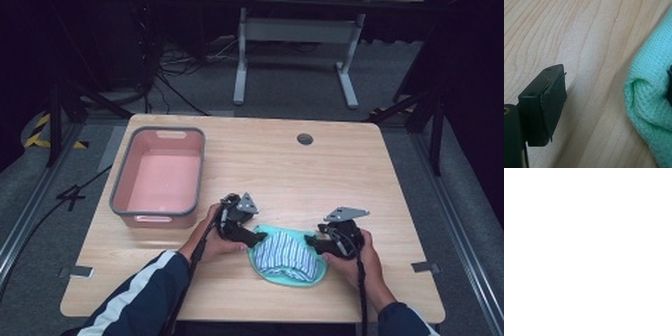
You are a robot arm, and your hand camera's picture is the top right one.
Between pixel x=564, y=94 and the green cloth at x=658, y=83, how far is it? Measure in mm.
52mm

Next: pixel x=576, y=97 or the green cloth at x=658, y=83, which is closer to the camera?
the green cloth at x=658, y=83

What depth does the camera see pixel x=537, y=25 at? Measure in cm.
13.0cm

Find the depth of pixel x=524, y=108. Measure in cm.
6.8cm

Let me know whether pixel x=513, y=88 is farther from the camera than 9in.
no

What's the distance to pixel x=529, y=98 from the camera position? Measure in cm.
6.7cm

